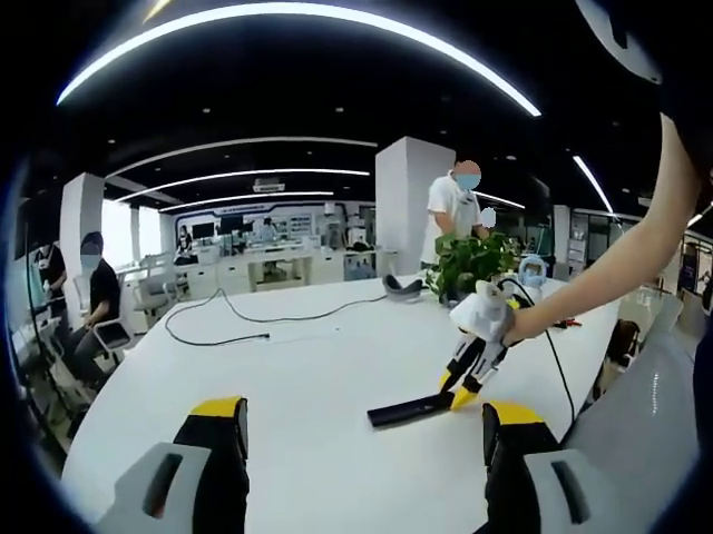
Operator: Give me the depth of the surface at (284,298).
Options: 61cm | 98cm | 24cm | 38cm
Robot: 98cm
Operator: Compute the depth of the surface at (414,257) in camera coordinates.
Options: 308cm | 543cm
Robot: 308cm
Operator: For this image, is the table at pixel (312,367) less than 70cm away from the camera?
Options: No | Yes
Robot: Yes
Operator: How far does the camera sit from the potted plant at pixel (468,267)?
Options: 78cm | 37cm | 54cm
Robot: 78cm
